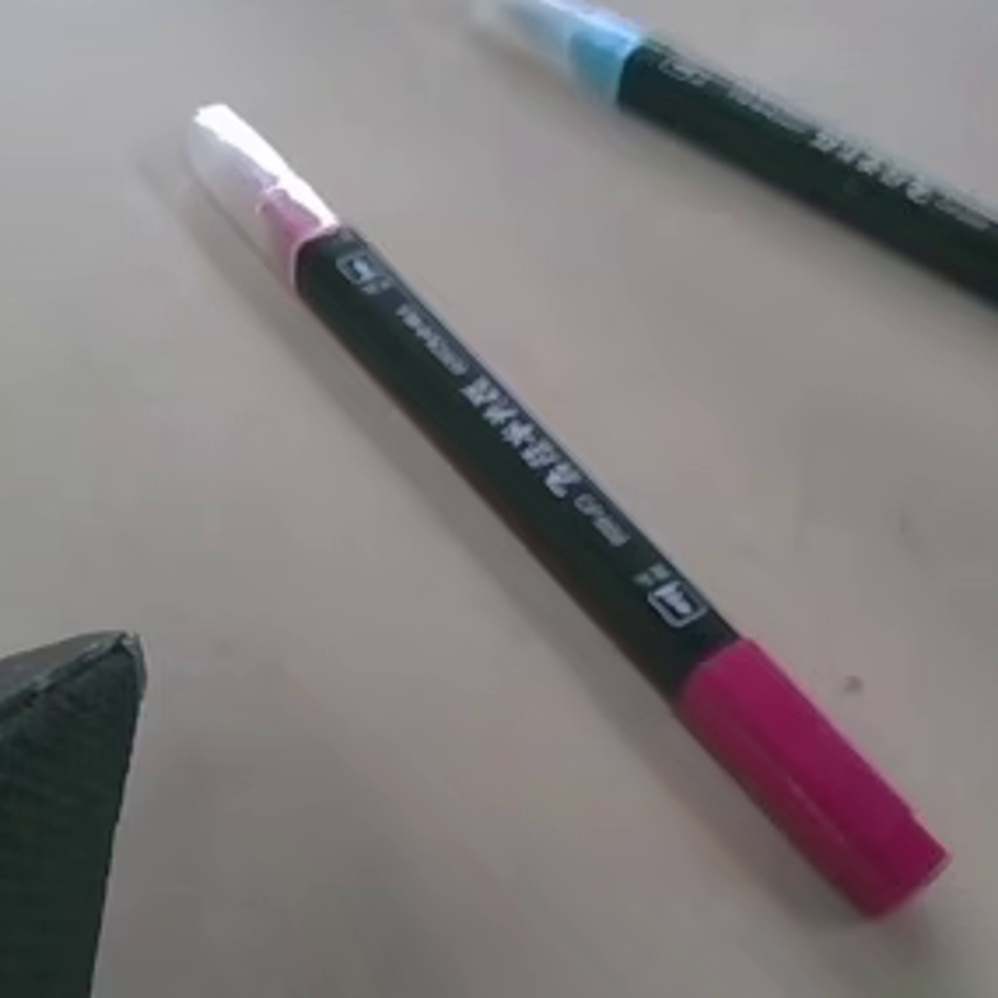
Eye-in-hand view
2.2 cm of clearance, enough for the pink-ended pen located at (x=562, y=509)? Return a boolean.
True
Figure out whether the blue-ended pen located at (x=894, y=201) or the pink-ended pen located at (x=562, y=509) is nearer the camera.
pink-ended pen
